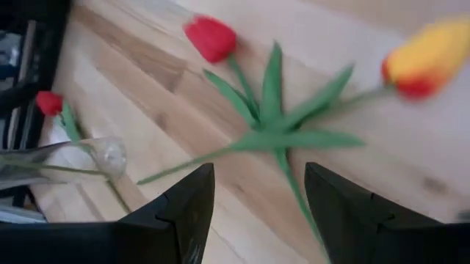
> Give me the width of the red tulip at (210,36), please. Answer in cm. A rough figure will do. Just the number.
5
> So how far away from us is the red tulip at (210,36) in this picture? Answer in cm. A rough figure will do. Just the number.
20
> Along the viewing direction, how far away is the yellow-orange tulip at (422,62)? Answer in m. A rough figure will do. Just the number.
0.13
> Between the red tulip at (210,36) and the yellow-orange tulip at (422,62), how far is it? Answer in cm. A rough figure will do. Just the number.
15
